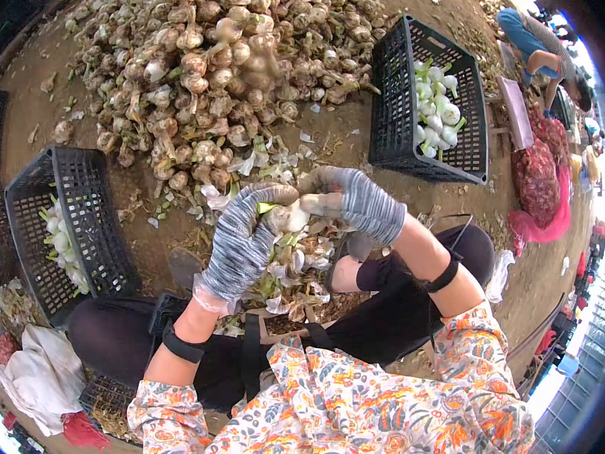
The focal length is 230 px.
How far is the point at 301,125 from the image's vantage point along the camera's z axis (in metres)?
0.598

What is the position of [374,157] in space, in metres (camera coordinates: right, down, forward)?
(0.212, -0.202, 0.637)

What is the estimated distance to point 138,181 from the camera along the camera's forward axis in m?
0.533

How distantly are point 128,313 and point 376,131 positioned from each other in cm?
72.7

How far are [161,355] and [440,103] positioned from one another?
87.3cm

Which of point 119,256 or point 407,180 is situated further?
point 407,180

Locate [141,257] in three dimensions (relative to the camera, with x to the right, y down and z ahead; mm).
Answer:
(-464, 88, 554)

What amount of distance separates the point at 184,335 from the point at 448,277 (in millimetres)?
337

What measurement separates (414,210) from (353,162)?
263 mm

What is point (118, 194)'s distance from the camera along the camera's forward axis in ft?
1.669

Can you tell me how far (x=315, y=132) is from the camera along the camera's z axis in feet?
1.995

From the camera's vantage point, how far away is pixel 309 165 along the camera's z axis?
61.6cm

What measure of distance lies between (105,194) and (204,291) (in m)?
0.551

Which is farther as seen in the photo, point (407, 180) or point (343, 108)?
point (407, 180)

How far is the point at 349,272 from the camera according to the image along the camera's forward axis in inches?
23.35

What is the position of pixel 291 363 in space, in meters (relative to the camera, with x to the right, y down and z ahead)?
(-0.011, 0.184, 0.275)

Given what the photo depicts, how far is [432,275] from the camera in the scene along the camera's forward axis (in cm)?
26.4

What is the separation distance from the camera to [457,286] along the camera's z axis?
0.852 feet

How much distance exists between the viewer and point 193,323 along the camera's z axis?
0.735ft

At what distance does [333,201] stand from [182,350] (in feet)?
0.818
